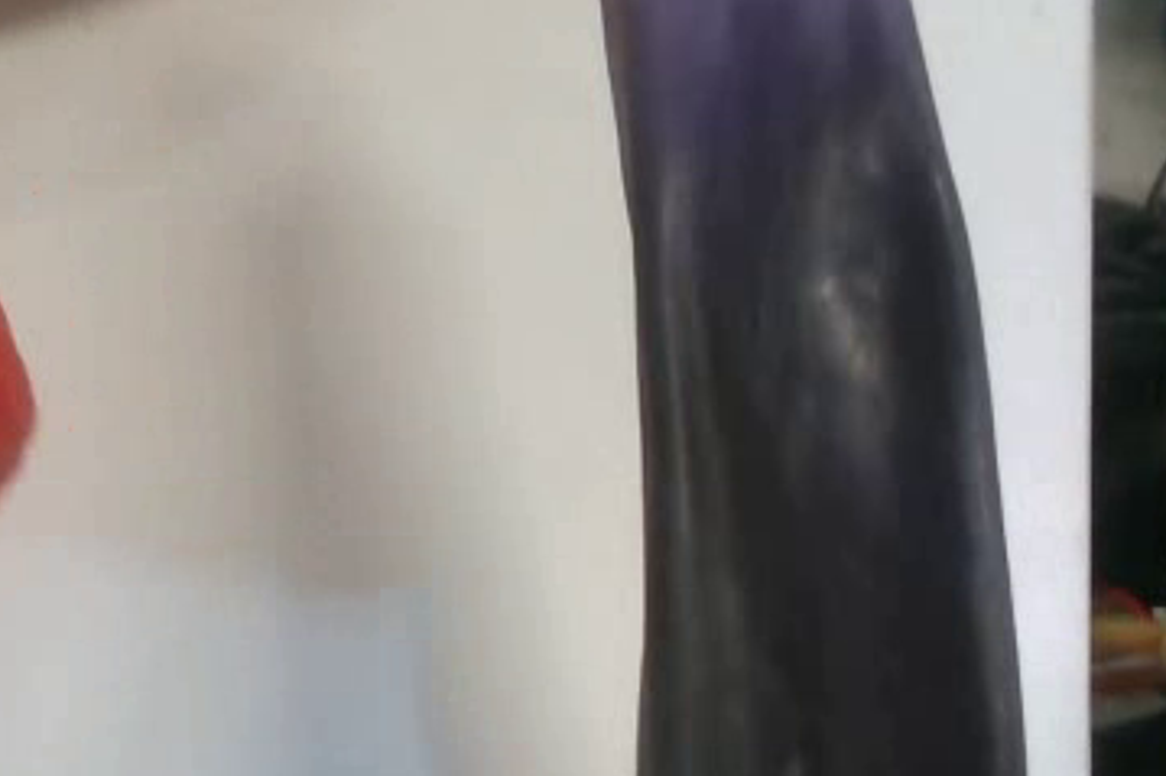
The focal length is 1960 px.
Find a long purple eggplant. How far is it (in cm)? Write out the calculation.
Location: (833, 745)
Edges: (647, 538), (997, 519)
Size in the image = √((997 - 647)² + (538 - 519)²) = 351 px
True size ≈ 3.0 cm
Depth = focal length · true size / size in the image = 1960 · 3.0 / 351 = 16.8 cm
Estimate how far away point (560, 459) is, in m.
0.314
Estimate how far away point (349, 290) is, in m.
0.312
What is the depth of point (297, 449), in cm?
30.7
